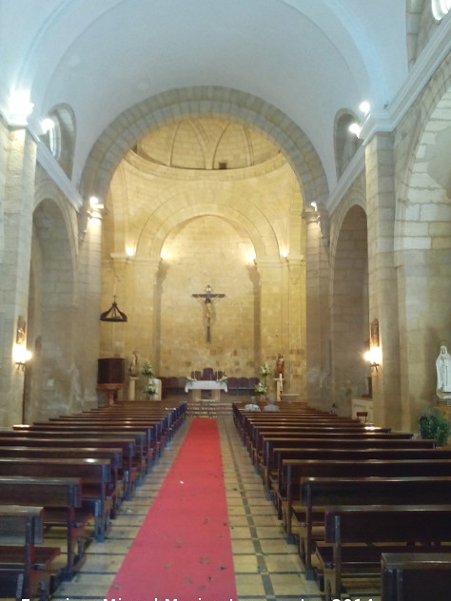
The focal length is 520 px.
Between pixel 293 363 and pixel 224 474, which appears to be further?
pixel 293 363

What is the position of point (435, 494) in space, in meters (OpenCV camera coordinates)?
(1.52, 1.40, 3.78)

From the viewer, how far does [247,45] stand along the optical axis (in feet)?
45.9

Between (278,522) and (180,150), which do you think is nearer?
(278,522)

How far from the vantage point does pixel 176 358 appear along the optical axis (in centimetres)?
2428

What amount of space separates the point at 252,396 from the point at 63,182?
12.6 m

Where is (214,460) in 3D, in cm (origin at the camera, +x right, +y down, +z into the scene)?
(-19, 276, 901)

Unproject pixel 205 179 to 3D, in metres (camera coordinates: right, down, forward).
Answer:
(-0.88, -5.48, 23.76)

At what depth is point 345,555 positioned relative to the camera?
344 centimetres

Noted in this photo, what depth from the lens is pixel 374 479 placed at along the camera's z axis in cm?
372

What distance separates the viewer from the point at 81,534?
422 cm

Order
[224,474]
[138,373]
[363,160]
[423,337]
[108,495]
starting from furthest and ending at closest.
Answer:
[138,373]
[363,160]
[423,337]
[224,474]
[108,495]

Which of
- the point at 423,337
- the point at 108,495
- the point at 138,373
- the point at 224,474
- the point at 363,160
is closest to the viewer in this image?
the point at 108,495

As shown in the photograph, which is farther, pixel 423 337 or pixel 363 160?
pixel 363 160

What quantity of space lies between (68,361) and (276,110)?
9798mm

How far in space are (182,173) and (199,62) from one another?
8.73 metres

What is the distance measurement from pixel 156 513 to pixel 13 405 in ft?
17.0

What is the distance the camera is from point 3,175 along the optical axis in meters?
10.0

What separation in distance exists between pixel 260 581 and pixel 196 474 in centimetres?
400

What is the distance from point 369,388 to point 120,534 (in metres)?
10.3

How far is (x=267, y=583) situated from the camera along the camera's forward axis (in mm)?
3778

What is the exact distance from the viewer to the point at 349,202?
1344cm

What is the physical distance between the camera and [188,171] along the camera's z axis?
23674 millimetres
